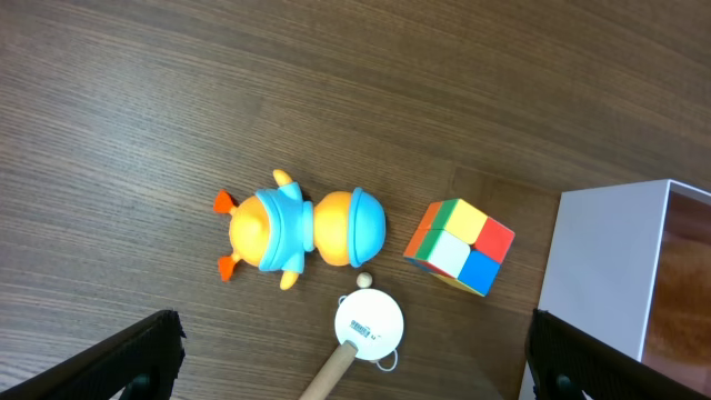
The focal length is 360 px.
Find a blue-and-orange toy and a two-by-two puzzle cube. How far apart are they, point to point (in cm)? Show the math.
Blue-and-orange toy: pixel (280, 227), depth ≈ 22.2 cm
Two-by-two puzzle cube: pixel (460, 243), depth ≈ 24.2 cm
Offset across the image ≈ 11.7 cm
Depth offset = 24.2 - 22.2 = 2.0 cm
Distance = √(offset across the image² + depth offset²) = √(11.7² + 2.0²) = 11.9 cm
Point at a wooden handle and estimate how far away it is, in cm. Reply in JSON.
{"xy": [341, 359], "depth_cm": 25.5}
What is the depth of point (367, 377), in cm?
27.3
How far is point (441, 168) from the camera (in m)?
0.299
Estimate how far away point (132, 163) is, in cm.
25.3
